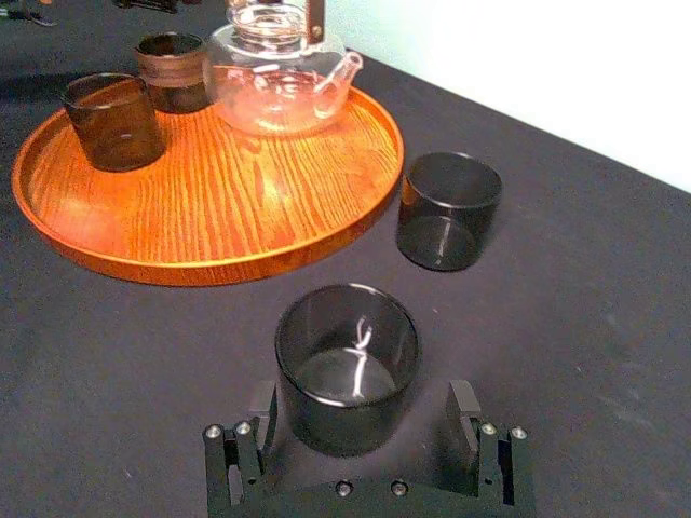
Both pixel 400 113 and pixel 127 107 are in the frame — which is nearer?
pixel 127 107

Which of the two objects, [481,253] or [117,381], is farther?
[481,253]

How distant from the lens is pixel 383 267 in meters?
0.302

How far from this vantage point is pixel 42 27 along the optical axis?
0.615m

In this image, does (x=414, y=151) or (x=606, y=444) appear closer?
(x=606, y=444)

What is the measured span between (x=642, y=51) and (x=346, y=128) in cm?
27.3

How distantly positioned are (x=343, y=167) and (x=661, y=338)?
0.269 metres

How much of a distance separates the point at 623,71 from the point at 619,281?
0.711ft

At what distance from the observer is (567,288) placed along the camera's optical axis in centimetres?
29.4

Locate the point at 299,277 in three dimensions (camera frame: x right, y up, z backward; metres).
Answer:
(-0.033, -0.008, -0.291)

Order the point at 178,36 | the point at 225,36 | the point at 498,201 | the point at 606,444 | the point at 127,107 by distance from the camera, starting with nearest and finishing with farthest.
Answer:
the point at 606,444
the point at 498,201
the point at 127,107
the point at 225,36
the point at 178,36

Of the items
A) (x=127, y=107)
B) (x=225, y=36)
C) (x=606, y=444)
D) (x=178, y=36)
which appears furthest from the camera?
(x=178, y=36)

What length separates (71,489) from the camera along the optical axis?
0.194 meters

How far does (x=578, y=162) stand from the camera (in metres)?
0.412

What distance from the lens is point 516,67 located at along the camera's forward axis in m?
0.457

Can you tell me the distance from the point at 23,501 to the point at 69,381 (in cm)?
5.9

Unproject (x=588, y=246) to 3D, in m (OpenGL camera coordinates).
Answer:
(0.186, 0.015, -0.326)

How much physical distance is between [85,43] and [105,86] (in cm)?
30.2

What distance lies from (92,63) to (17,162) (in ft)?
0.847

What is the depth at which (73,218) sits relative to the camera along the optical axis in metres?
0.319

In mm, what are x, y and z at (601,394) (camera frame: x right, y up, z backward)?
(143, -73, -237)

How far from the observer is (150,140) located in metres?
0.367

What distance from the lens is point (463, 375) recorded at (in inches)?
9.56
